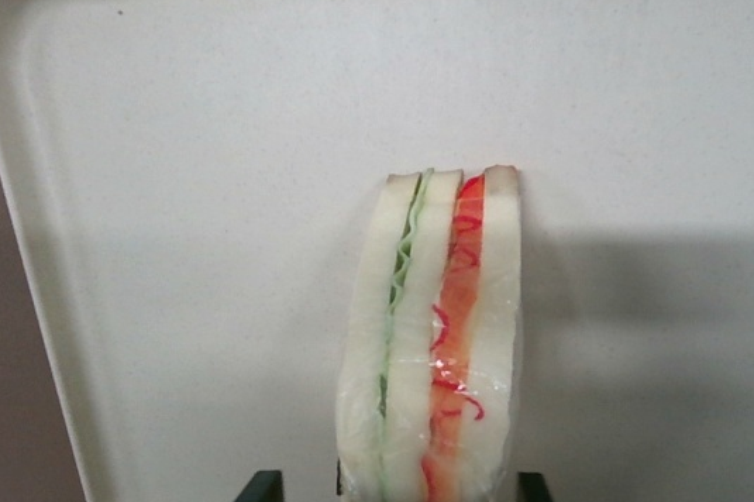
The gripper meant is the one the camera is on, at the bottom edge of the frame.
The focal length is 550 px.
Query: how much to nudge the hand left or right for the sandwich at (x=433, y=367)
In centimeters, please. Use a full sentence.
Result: The lateral offset of the sandwich at (x=433, y=367) from the gripper fingertips is 1.0 cm right.
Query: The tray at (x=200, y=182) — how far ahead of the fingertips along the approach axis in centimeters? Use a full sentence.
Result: The along-axis distance from the fingertips to the tray at (x=200, y=182) works out to 6.0 cm.
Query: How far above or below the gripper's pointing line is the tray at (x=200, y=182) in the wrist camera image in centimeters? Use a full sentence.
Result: Relative to where the jaws point in the wrist view, the tray at (x=200, y=182) is 9.4 cm up.
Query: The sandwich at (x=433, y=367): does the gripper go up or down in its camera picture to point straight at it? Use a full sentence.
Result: To aim directly at the sandwich at (x=433, y=367), the end effector must shift, in its own camera frame, up.
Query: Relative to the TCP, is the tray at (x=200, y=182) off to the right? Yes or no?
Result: no
